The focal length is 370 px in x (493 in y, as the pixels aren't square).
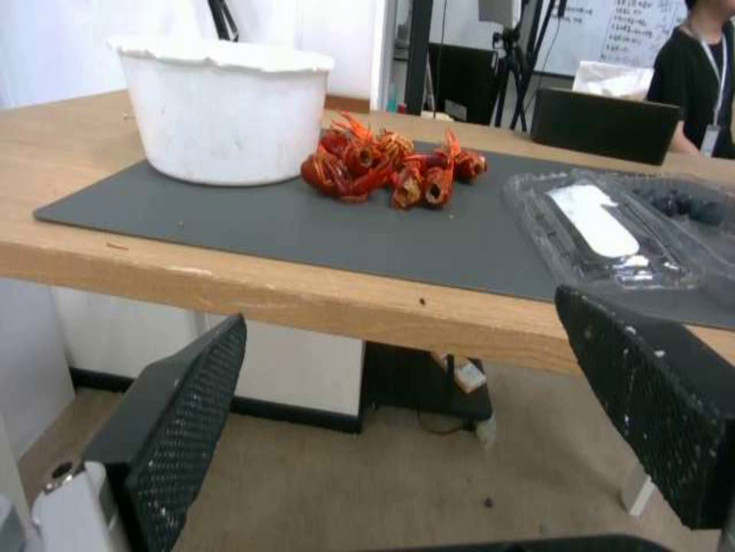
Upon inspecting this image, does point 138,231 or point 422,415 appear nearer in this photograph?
point 138,231

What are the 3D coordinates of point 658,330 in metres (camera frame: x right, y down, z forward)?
(0.067, 0.009, 0.085)

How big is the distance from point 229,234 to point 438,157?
241 millimetres

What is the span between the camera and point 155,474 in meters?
0.073

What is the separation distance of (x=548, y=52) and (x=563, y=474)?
2096 millimetres

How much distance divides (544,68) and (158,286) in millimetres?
2770

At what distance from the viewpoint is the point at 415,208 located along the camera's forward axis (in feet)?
1.215

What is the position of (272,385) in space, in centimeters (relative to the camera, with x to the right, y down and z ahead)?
(-29.7, 24.9, 116.0)

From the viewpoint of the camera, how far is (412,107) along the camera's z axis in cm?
96.9

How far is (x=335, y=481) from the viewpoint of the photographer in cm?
106.1

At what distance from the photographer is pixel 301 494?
1.023m

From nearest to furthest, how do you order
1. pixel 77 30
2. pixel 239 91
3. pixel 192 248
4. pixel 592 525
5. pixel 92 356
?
1. pixel 192 248
2. pixel 239 91
3. pixel 77 30
4. pixel 592 525
5. pixel 92 356

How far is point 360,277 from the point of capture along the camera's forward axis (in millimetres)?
264

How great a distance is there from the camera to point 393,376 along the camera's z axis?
127.5 centimetres

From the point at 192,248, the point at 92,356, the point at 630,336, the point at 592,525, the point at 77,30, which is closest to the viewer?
the point at 630,336

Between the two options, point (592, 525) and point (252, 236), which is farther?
point (592, 525)

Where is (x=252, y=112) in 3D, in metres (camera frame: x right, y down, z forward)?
(-0.104, -0.113, 0.335)

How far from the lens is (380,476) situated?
1.084 m

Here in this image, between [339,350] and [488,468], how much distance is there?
533 millimetres

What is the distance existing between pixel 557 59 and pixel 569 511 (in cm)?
223.8

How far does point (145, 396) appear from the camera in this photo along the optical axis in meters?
0.081

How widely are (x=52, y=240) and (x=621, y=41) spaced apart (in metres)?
3.005

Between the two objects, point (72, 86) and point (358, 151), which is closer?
point (358, 151)
